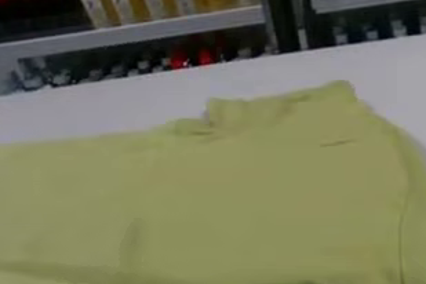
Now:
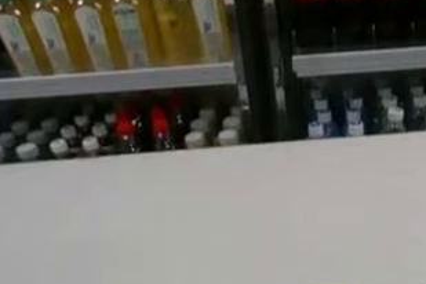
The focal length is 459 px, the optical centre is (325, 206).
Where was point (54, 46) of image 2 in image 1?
[120, 1]
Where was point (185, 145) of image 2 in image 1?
hidden
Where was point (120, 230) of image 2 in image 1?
[185, 108]
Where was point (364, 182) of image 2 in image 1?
[338, 73]
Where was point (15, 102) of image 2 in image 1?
[91, 52]
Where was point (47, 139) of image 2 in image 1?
hidden
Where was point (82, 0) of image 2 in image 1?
out of view
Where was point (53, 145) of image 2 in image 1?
hidden
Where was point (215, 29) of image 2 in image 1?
out of view
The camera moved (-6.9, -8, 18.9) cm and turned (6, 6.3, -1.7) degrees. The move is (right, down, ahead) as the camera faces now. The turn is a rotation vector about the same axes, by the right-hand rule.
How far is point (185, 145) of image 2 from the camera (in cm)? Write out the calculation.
Match in image 1: hidden, so can't triangulate
Depth by eye ≈ 95.8 cm
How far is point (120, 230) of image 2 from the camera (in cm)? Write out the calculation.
Match in image 1: (185, 108)
Lens distortion: small
Corrected for the turn = (185, 108) rotated by (-6, -6.3, 1.7) degrees = (133, 150)
Parallax in y = 150 - 230 = -80 px
Pixels from centre = 150 - 206 = -56 px
Depth = (focal length · move down - pixels from centre · move ahead) / parallax = (459 · (-8) - (-56) · 18.9) / (-80) = (-3672 - (-1058.4)) / (-80) = -2613.6 / (-80) = 32.7 cm
